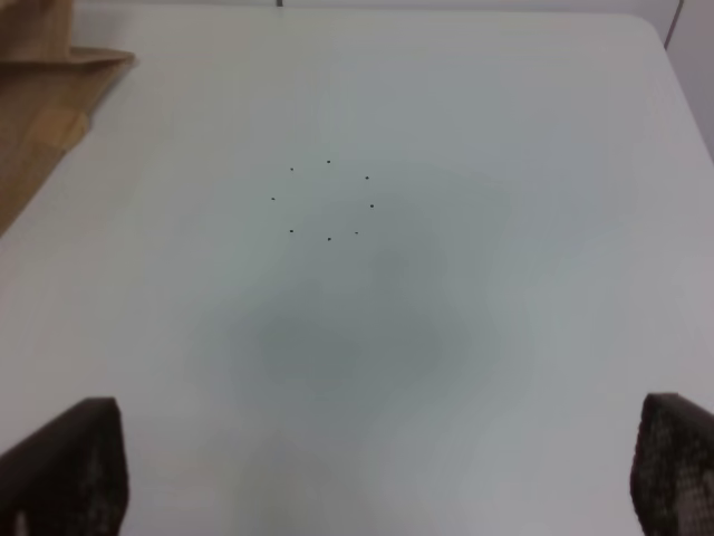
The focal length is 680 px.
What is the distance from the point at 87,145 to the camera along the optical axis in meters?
0.560

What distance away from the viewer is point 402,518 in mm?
373

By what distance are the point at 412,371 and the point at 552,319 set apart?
10.6 cm

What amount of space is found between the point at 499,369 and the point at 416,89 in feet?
0.975

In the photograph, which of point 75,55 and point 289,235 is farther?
point 75,55

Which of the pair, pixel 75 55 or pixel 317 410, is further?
pixel 75 55

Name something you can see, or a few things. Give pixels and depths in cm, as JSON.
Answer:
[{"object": "bag", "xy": [34, 101], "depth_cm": 58.1}]

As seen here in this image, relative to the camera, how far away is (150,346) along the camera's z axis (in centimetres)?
43.8

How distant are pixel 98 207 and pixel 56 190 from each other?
4.0cm

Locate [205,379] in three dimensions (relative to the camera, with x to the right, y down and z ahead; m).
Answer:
(-0.096, 0.069, 0.424)

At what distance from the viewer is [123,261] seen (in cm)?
48.2

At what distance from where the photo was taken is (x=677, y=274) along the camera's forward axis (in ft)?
1.614

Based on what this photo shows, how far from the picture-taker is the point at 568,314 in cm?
46.5

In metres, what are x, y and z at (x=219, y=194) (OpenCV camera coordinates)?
(-0.109, -0.058, 0.529)

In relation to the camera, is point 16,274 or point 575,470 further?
point 16,274

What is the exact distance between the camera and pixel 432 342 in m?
0.447

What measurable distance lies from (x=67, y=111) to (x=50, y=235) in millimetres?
137

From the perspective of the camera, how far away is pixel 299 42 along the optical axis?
26.22 inches
